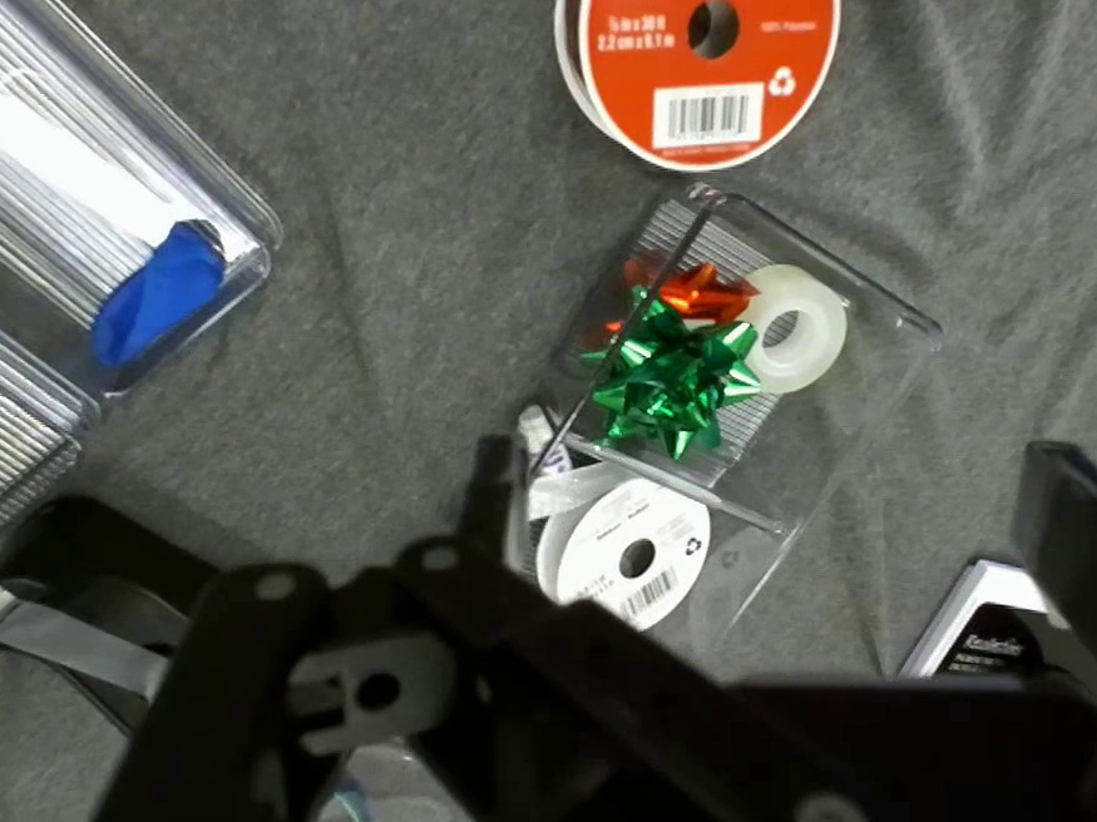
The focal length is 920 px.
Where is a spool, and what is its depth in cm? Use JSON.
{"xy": [695, 11], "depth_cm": 31.5}
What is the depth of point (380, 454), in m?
0.385
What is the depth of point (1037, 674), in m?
0.562
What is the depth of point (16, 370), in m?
0.304
